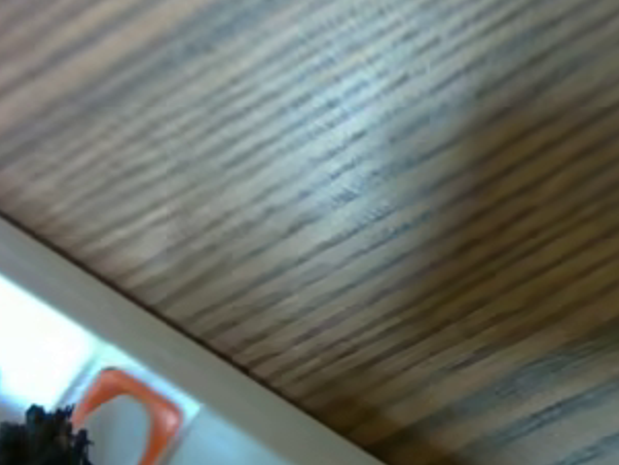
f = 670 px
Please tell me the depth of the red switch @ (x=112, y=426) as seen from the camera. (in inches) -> I'd estimate 4.4 in.
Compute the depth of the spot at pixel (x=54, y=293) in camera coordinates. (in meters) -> Close to 0.122 m.
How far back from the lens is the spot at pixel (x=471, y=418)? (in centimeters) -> Depth: 12.2 cm.
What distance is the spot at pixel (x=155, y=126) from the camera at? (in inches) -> Looks like 5.1 in.
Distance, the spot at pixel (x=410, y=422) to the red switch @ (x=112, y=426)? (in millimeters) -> Just about 51 mm.
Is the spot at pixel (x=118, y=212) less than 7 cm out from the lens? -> no
